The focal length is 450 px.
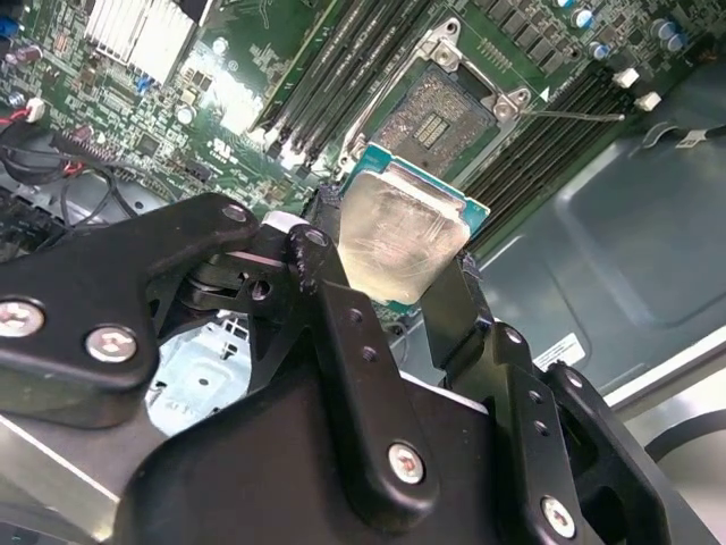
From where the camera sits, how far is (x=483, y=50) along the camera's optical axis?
241 millimetres

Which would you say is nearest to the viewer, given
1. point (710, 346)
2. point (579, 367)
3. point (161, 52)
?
point (710, 346)

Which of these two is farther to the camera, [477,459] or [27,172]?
[27,172]

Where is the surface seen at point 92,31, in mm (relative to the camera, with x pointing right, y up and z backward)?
(-140, 125, -232)

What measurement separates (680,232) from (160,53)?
0.275m

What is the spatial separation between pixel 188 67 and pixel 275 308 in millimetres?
201

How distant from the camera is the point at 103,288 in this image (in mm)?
67

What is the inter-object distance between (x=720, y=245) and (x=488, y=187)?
5.08 inches

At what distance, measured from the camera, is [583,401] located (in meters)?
0.105

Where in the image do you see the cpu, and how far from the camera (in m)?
(398,234), 0.144 m

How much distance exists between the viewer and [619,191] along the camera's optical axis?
9.85 inches

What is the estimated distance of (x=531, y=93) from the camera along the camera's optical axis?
25.3 cm

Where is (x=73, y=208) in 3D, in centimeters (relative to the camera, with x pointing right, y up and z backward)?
(-19.3, 4.2, -29.9)

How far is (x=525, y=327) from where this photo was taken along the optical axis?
0.823 feet

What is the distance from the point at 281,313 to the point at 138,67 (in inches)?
8.24

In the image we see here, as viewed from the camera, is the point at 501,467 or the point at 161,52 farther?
the point at 161,52

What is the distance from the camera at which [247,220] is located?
105 mm

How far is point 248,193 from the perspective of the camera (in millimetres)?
294
